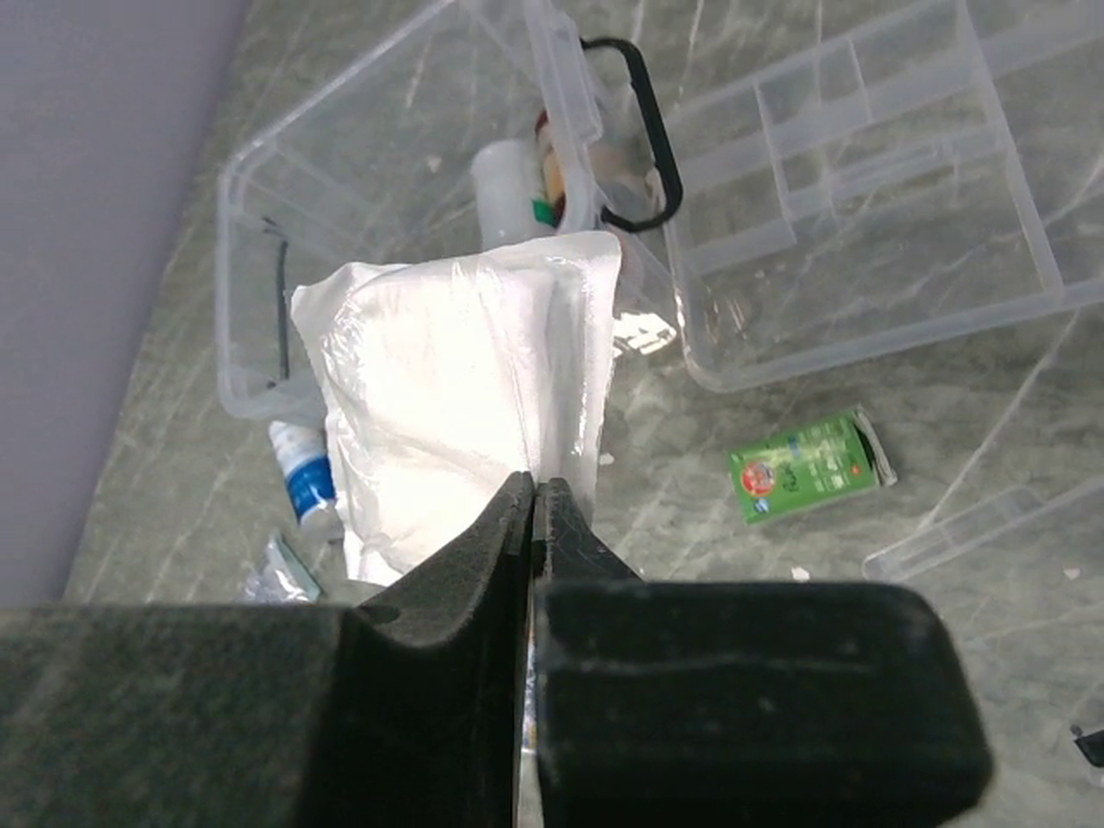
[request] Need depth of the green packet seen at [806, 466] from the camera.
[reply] Roughly 28.5 cm from the viewpoint.
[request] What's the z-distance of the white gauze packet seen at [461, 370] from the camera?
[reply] About 16.2 cm.
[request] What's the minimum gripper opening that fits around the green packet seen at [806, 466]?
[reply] 3.1 cm wide.
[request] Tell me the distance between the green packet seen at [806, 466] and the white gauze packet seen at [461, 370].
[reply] Approximately 17.9 cm.
